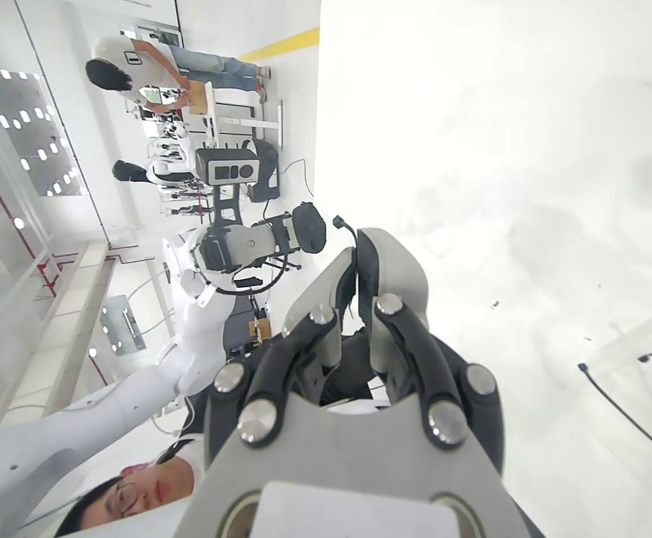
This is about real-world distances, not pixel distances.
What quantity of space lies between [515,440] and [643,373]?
0.152 metres

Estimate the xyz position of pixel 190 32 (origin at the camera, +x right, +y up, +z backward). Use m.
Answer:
(-2.542, 4.508, -4.658)

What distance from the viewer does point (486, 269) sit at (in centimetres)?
25.2

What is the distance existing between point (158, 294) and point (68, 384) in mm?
1852

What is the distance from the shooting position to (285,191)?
2807 millimetres

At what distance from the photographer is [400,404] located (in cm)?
6.5

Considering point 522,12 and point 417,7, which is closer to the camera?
point 522,12

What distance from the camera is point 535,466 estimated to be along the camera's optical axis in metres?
0.254

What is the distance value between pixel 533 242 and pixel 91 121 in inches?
257.82

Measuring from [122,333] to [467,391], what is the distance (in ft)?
22.631

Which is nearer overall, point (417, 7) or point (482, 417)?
point (482, 417)

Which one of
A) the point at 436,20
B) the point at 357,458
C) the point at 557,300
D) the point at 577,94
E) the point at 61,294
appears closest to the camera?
the point at 357,458

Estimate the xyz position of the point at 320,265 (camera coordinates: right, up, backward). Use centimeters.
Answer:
(-0.7, 1.4, -65.8)

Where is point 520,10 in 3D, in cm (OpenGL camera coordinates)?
(16.5, 22.0, -17.1)

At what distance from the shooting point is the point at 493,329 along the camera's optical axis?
261mm

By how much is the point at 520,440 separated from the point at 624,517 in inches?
3.22

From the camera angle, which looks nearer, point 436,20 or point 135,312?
point 436,20

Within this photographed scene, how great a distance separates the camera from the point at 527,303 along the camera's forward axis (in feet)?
0.730

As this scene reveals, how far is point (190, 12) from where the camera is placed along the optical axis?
4.335 meters

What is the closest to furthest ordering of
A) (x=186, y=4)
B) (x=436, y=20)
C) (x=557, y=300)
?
(x=557, y=300) < (x=436, y=20) < (x=186, y=4)

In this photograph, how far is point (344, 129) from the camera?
43.8 cm

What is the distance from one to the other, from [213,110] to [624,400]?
2916 millimetres

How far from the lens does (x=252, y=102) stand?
3081 millimetres
